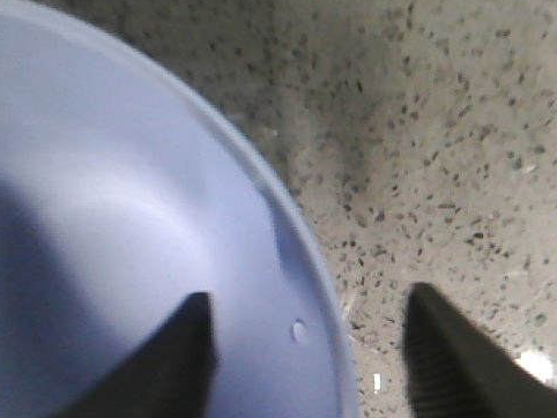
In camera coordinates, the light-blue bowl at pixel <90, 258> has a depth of 16.9 cm.
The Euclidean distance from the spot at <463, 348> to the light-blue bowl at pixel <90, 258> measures 11.5 cm.
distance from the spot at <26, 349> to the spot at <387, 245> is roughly 10.9 cm
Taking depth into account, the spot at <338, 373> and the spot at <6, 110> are 9.9 cm apart.
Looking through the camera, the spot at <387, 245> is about 16.3 cm away.
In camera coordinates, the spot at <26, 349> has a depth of 17.4 cm.
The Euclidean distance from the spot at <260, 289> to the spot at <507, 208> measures 7.2 cm.
